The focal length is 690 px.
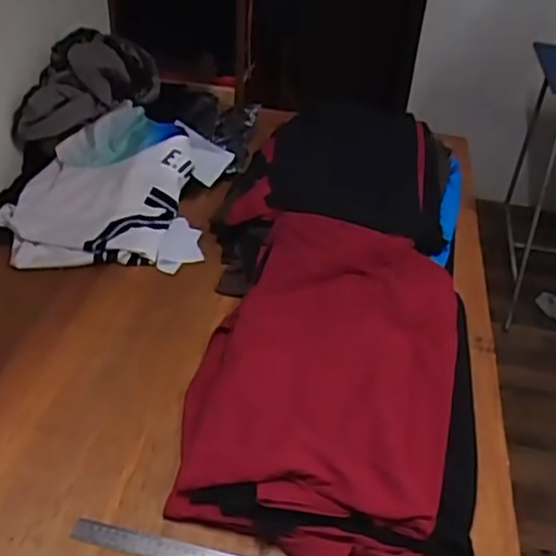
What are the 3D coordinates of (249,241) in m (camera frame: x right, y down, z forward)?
(-0.048, -0.061, 1.166)

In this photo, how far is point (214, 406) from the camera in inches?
36.50

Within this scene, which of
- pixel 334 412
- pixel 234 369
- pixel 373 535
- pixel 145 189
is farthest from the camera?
pixel 145 189

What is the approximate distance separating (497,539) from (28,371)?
64.8 centimetres

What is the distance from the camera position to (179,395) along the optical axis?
95.4 cm

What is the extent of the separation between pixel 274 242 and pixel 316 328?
0.18 metres

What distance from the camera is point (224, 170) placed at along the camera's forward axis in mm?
1390

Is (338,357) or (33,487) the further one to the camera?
(338,357)

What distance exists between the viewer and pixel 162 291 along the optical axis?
1.12 metres

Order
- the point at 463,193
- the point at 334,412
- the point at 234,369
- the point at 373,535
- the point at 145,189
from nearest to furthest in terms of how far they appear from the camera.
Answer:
1. the point at 373,535
2. the point at 334,412
3. the point at 234,369
4. the point at 145,189
5. the point at 463,193

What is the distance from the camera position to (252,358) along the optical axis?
38.75 inches

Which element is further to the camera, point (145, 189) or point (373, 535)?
point (145, 189)

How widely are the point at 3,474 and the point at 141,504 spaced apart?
172 mm

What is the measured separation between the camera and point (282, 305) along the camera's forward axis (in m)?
1.05

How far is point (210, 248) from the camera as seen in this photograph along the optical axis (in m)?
1.23

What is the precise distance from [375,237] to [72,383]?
19.86 inches

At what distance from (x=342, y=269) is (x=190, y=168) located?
40.7cm

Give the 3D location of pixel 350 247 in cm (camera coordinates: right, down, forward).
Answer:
(11.5, -4.7, 108.8)

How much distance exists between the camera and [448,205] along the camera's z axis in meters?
1.41

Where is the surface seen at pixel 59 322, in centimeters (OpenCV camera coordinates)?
(-32.3, 6.6, 103.4)

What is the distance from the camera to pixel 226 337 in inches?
40.41

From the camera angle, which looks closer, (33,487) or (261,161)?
(33,487)

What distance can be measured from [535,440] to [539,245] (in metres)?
0.80
